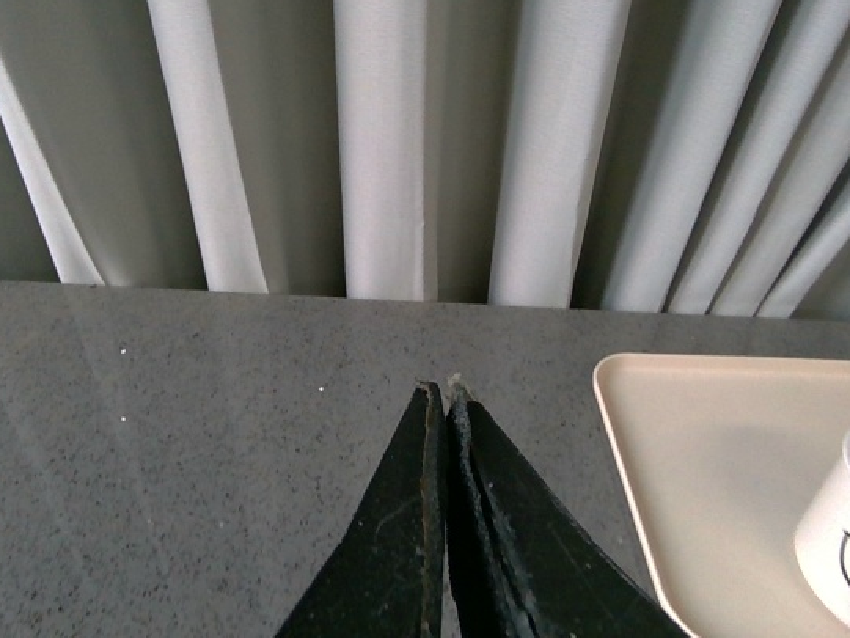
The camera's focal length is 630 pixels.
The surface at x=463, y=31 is 0.234 metres above the table.
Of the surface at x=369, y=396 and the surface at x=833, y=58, the surface at x=369, y=396 is lower.
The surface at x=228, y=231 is 0.074 metres above the table.
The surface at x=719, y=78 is 0.214 metres above the table.
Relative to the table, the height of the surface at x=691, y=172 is 0.143 metres.
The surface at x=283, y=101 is 0.179 metres above the table.
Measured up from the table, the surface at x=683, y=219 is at 0.101 metres.
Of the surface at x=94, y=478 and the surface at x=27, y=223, the surface at x=94, y=478 is lower.
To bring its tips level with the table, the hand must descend 0.256 metres.
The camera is 0.329 metres above the table.
